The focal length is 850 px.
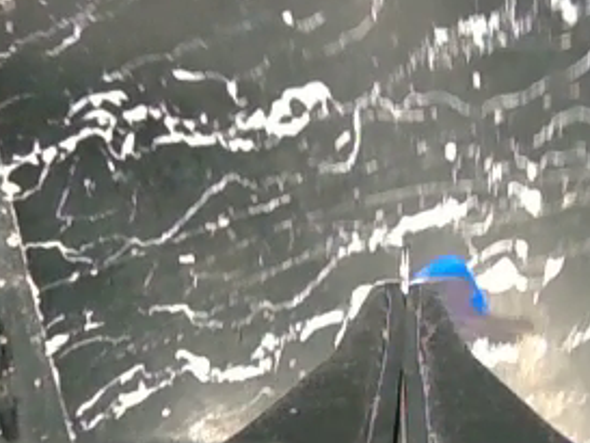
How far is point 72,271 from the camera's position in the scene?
51.6cm

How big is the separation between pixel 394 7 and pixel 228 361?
0.783 ft

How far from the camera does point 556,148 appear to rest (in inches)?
19.11

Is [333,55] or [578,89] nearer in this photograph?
[578,89]

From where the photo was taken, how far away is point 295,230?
1.638ft

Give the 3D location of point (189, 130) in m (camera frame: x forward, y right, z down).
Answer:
(0.528, -0.063, -0.056)

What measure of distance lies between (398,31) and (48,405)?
0.30 m

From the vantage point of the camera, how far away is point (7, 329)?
1.695 feet

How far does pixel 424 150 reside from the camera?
499 millimetres

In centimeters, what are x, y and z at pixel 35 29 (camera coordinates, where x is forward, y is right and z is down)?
(56.6, -16.4, -12.4)

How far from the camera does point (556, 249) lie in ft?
1.54

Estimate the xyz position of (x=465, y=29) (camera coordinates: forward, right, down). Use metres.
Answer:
(0.516, 0.106, -0.120)

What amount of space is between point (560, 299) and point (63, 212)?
0.971 feet

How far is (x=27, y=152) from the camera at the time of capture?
1.780 feet

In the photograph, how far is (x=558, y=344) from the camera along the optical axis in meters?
0.46

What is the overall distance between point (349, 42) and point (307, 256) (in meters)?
0.14

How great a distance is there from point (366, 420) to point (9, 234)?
47.8 cm

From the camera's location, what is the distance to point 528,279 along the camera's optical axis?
1.534ft

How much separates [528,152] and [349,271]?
0.13m
